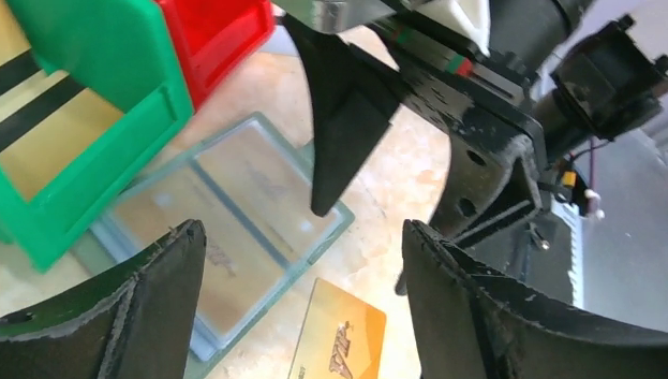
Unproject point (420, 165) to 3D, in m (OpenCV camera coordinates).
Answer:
(0.075, -0.021, 0.411)

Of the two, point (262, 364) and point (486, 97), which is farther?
point (262, 364)

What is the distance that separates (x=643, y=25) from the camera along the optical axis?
1.276 ft

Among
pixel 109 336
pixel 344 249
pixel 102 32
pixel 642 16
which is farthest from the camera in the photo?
pixel 642 16

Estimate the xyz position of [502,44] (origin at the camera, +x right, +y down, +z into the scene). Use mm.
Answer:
(64, -55, 179)

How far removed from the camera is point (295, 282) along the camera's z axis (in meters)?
0.280

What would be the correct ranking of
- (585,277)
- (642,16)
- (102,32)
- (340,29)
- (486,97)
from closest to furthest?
(340,29), (486,97), (102,32), (642,16), (585,277)

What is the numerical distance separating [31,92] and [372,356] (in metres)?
0.249

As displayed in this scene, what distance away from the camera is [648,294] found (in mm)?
493

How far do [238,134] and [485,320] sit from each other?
0.254 m

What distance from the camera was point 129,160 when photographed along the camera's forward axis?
22.3cm

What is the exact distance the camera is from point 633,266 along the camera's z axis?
0.508m

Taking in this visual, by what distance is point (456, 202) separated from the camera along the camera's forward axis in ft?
0.606

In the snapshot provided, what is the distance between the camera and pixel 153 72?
0.239 m

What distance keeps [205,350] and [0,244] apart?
108 millimetres

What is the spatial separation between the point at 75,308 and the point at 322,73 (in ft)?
0.491

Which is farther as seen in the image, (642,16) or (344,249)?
(642,16)

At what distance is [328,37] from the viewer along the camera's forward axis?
191 millimetres

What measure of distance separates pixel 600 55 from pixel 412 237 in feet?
1.216

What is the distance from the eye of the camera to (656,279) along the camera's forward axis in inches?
20.52

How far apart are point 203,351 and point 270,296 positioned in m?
0.050

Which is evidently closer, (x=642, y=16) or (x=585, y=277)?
(x=642, y=16)

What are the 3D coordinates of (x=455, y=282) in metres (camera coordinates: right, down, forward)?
(0.025, 0.019, 0.098)
